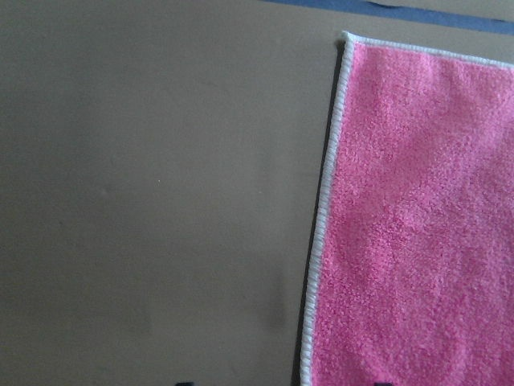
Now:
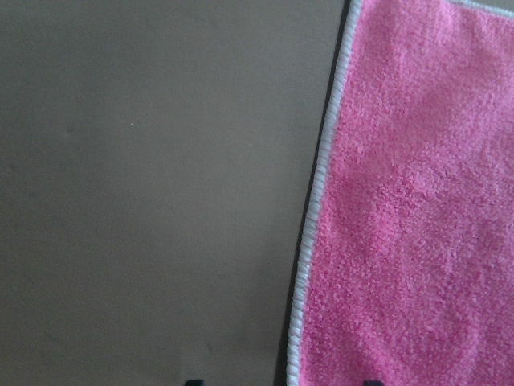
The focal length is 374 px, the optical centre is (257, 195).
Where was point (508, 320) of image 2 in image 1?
[491, 336]
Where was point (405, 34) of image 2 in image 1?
[390, 87]
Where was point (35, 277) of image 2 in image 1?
[84, 316]
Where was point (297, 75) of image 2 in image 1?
[298, 129]
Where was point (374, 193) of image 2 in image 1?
[369, 230]
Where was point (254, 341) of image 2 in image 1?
[271, 363]
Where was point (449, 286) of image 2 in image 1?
[438, 308]
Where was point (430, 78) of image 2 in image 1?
[415, 124]
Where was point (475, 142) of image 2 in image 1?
[456, 180]
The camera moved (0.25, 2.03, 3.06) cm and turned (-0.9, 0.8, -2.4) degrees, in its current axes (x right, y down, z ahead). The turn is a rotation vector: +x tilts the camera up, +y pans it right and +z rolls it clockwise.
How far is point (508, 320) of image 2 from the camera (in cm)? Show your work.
Match in image 1: (491, 336)
Lens distortion: small
Corrected for the turn = (491, 336) rotated by (0.9, -0.8, 2.4) degrees = (477, 338)
Parallax in x = 477 - 508 = -31 px
Pixels from centre = 477 - 257 = 220 px
Depth = (focal length × move right - pixels from centre × move ahead) / parallax = (374 × 0.25 - 220 × 3.06) / (-31) = (93.5 - 673.2) / (-31) = -579.7 / (-31) = 18.7 cm
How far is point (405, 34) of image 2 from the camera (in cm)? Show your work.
Match in image 1: (390, 87)
Lens distortion: small
Corrected for the turn = (390, 87) rotated by (0.9, -0.8, 2.4) degrees = (389, 87)
Parallax in y = 87 - 34 = 53 px
Pixels from centre = 87 - 195 = -108 px
Depth = (focal length × move down - pixels from centre × move ahead) / parallax = (374 × 2.03 - (-108) × 3.06) / 53 = (759.22 - (-330.48)) / 53 = 1089.7 / 53 = 20.6 cm
